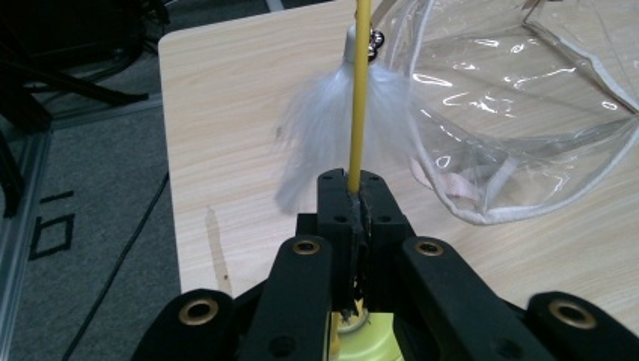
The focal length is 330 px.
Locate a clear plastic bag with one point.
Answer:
[520,106]

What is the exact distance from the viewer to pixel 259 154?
0.323m

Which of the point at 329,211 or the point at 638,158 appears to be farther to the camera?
the point at 638,158

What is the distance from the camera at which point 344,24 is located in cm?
44.1

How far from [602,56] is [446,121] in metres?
0.223

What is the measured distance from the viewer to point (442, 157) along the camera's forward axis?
31.0 centimetres

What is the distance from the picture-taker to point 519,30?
416mm

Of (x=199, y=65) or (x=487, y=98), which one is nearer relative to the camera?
(x=487, y=98)

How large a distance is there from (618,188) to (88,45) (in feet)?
5.552

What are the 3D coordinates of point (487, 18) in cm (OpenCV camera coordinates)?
(21.5, -20.8, 41.6)

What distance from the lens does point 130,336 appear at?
0.826 m

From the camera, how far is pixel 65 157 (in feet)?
3.755

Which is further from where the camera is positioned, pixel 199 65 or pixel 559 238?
pixel 199 65

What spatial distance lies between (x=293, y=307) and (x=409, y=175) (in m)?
0.266

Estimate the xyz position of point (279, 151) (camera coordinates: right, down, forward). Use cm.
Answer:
(-4.0, -2.9, 32.4)

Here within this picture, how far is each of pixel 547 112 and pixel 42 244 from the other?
1262mm

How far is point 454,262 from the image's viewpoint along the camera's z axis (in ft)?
0.224

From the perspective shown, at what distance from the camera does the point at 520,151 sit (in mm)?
315

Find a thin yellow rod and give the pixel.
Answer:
(359, 98)
